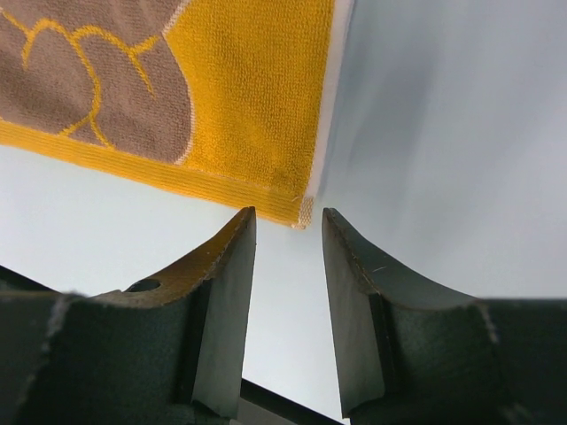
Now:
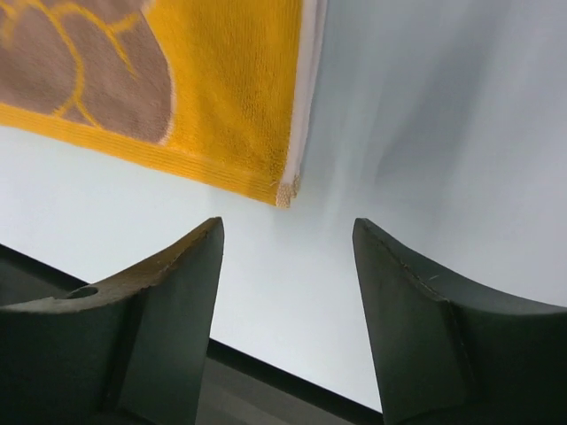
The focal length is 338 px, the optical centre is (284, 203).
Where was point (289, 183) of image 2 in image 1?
moved
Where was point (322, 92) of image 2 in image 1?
[335, 160]
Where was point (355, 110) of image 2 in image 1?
[366, 177]
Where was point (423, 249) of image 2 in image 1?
hidden
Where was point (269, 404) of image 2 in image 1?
out of view
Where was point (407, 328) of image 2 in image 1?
on the gripper
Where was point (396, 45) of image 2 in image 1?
[404, 124]
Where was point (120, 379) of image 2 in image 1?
on the gripper
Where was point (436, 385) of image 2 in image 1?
on the gripper
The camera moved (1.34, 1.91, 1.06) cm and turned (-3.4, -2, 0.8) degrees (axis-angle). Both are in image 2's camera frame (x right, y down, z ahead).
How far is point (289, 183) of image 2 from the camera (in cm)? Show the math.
Same point in image 1: it moved, so can't triangulate
Estimated depth ~ 17.9 cm
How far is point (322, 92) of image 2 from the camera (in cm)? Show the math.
Same point in image 1: (335, 160)
Lens distortion: small
With the camera's turn undone = (335, 160) rotated by (3.4, 2, -0.8) degrees = (347, 138)
Shift in y = 138 - 92 = 46 px
Pixels from centre = 138 - 203 = -65 px
Depth = (focal length * move down - pixels from centre * move ahead) / shift = (338 * 1.91 - (-65) * 1.06) / 46 = (645.58 - (-68.9)) / 46 = 714.48 / 46 = 15.5 cm
